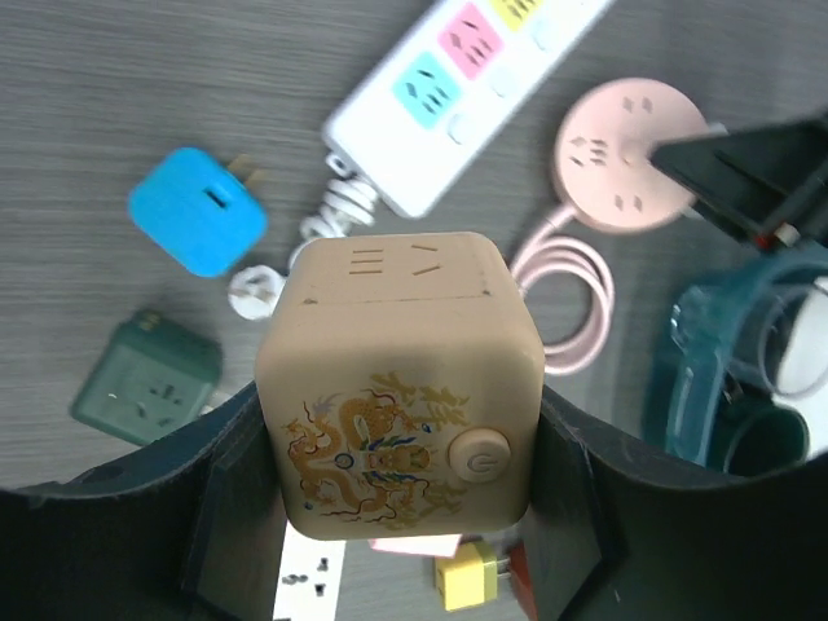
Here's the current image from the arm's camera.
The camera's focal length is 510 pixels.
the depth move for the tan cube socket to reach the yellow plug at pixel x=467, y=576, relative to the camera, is farther
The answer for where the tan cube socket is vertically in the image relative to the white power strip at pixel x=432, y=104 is down.
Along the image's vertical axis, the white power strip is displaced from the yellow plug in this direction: up.
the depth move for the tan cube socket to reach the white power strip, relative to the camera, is farther
